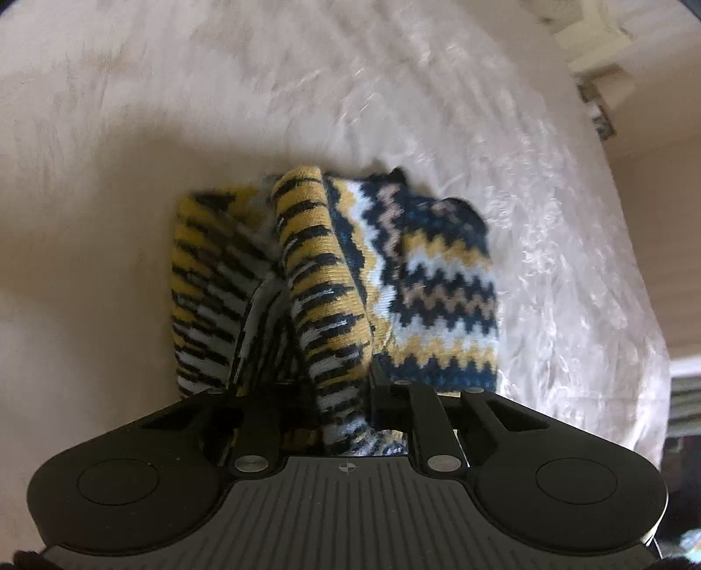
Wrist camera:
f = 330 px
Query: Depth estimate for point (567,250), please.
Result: Point (567,250) sits about 16.4 in away.
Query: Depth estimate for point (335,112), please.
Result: Point (335,112) sits about 8.9 in away.
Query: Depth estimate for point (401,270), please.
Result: Point (401,270) sits about 7.4 in away.
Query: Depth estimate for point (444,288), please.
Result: Point (444,288) sits about 8.0 in away.
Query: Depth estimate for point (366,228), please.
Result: Point (366,228) sits about 6.9 in away.
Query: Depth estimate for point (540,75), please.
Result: Point (540,75) sits about 22.9 in away.
